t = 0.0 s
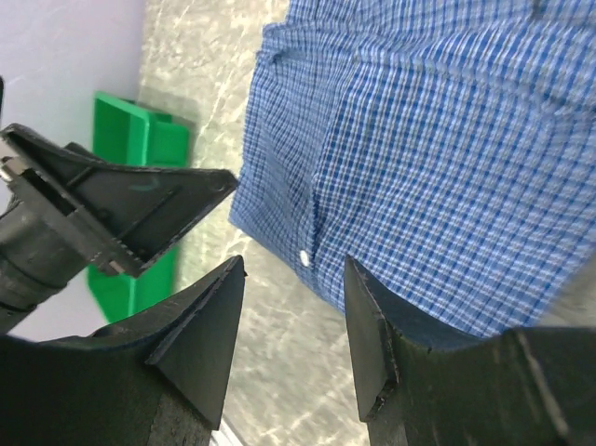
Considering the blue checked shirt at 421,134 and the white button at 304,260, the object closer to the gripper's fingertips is the blue checked shirt.
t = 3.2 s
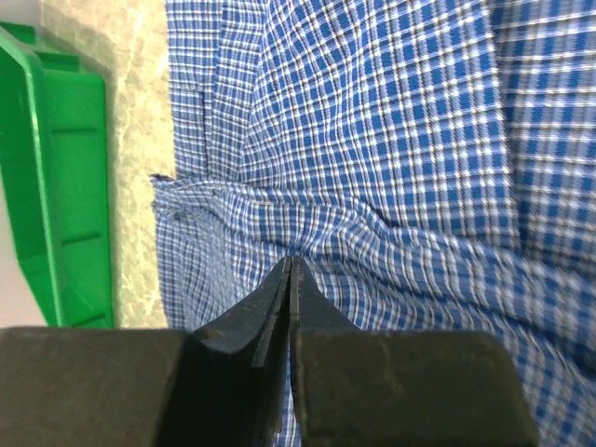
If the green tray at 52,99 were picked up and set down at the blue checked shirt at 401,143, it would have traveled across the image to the right.
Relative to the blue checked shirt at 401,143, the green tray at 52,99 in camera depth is farther.
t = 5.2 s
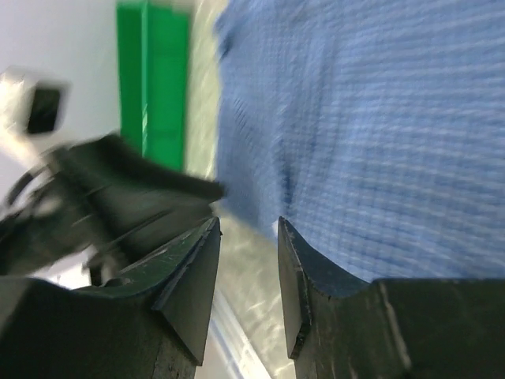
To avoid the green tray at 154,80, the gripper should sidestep right.
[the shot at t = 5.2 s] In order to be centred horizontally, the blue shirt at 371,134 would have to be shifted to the left.
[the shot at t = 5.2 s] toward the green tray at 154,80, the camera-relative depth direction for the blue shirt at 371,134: farther
